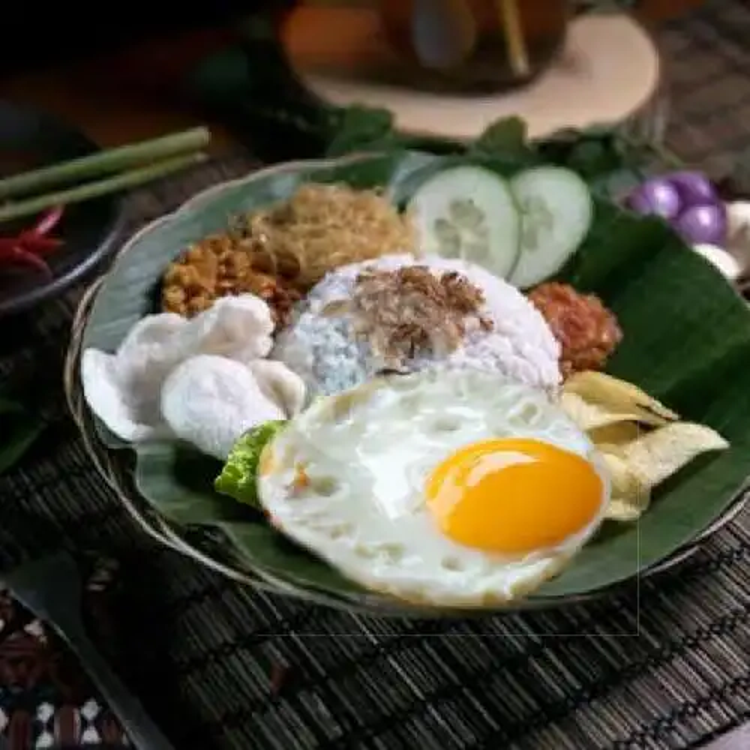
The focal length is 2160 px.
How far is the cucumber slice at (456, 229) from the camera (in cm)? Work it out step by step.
Endpoints: (481, 167), (482, 266)
True size ≈ 3.9 cm
Size in pixels = √((482 − 481)² + (266 − 167)²) = 99 px
Distance = focal length × true size ÷ size in pixels = 2160 × 3.9 ÷ 99 = 85.1 cm
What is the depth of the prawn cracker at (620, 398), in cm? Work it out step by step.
Endpoints: (566, 380), (678, 420)
True size ≈ 4.2 cm
Size in pixels = √((678 − 566)² + (420 − 380)²) = 119 px
Distance = focal length × true size ÷ size in pixels = 2160 × 4.2 ÷ 119 = 76.2 cm
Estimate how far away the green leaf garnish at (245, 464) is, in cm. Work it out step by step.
Endpoints: (275, 420), (249, 506)
True size ≈ 3.0 cm
Size in pixels = √((275 − 249)² + (506 − 420)²) = 90 px
Distance = focal length × true size ÷ size in pixels = 2160 × 3.0 ÷ 90 = 72.0 cm
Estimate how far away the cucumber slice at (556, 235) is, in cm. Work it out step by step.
Endpoints: (541, 166), (540, 282)
True size ≈ 4.5 cm
Size in pixels = √((541 − 540)² + (282 − 166)²) = 116 px
Distance = focal length × true size ÷ size in pixels = 2160 × 4.5 ÷ 116 = 83.8 cm
